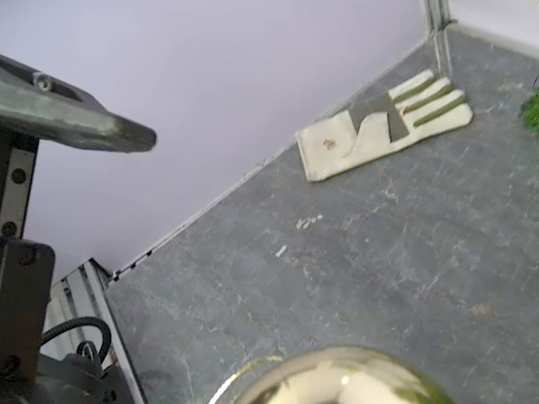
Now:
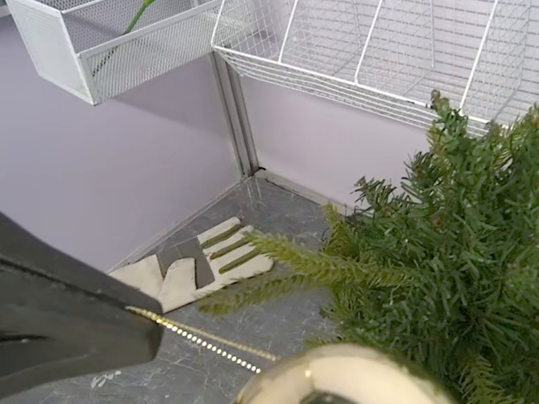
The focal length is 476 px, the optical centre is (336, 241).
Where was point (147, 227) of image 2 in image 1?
[342, 84]
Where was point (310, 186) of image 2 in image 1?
[511, 36]
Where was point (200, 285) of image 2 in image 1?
[394, 139]
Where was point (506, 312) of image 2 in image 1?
out of view
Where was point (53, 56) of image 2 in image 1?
out of view
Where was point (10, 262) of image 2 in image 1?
moved
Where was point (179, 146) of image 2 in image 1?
out of view
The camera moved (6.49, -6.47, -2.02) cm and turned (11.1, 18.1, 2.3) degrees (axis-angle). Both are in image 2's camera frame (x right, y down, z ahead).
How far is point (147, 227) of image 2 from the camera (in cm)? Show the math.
Match in image 1: (342, 84)
Lens distortion: small, but non-square pixels can throw off triangulation
Depth ≈ 83.2 cm
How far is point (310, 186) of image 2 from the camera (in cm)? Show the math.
Match in image 1: (511, 36)
Lens distortion: small, but non-square pixels can throw off triangulation
Depth ≈ 89.0 cm
